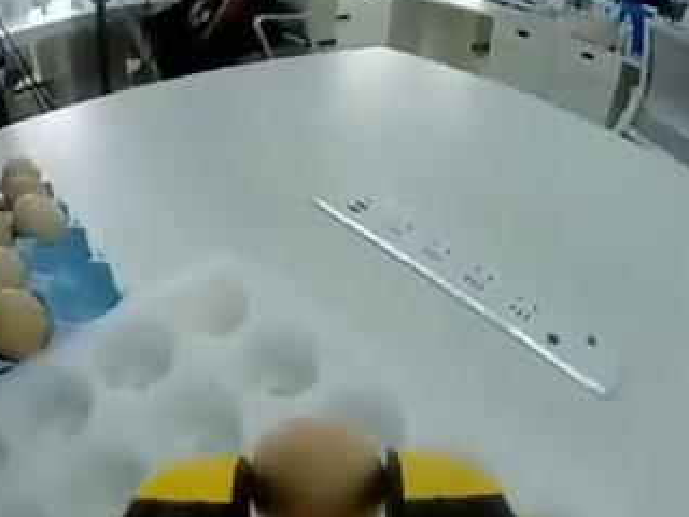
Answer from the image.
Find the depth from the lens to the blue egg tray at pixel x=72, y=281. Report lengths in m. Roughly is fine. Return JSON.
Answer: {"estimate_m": 0.26}
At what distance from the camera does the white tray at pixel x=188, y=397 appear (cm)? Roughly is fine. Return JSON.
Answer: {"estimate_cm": 20}
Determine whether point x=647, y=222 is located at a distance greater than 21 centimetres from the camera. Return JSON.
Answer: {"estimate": true}
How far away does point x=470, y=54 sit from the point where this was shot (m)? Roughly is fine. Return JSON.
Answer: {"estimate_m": 3.56}
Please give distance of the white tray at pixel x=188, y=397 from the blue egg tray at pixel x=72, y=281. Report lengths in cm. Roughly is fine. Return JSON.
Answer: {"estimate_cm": 13}
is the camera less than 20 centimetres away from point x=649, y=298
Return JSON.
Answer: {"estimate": false}
